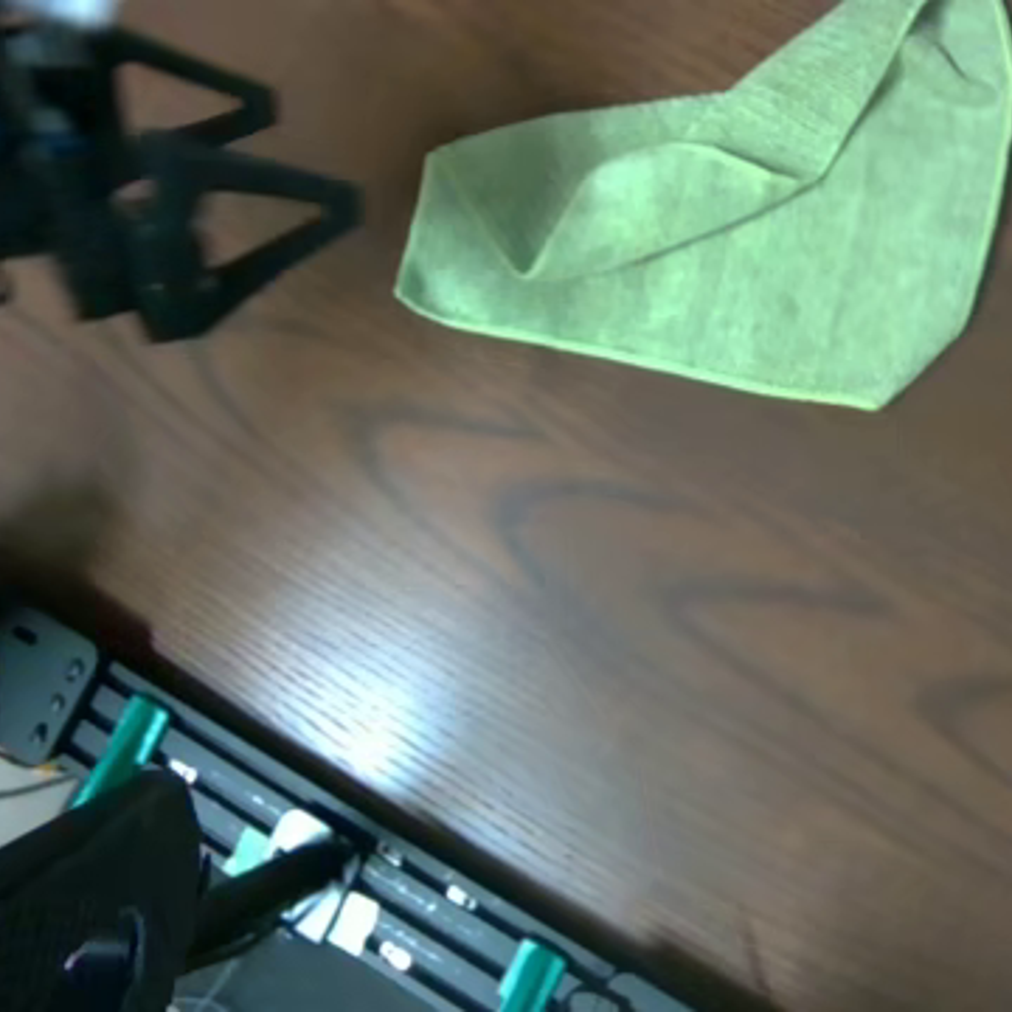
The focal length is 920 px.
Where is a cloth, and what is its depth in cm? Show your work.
Location: (732, 237)
Opposite edges: (504, 126), (996, 219)
Apparent span = sqrt((996 - 504)**2 + (219 - 126)**2) = 501 px
Actual span ~ 26.8 cm
Depth = focal length * actual span / apparent span = 920 * 26.8 / 501 = 49.2 cm
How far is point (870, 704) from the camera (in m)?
0.44
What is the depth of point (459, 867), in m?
0.46
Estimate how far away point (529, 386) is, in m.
0.49
